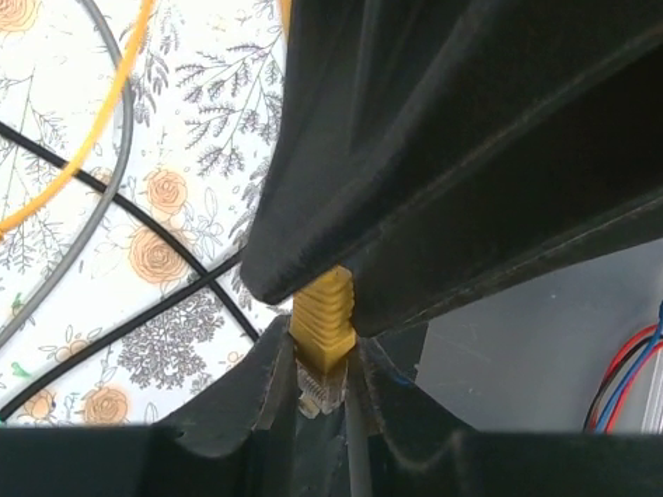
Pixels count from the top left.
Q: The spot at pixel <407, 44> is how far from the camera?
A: Close to 7 cm.
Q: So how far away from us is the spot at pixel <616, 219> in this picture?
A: Approximately 7 cm.
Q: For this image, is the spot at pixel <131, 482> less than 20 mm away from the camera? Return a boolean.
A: False
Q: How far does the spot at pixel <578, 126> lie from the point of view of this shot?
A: It's 7 cm away.
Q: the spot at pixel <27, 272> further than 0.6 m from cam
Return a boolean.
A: False
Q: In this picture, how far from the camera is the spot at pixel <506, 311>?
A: Maybe 53 cm.
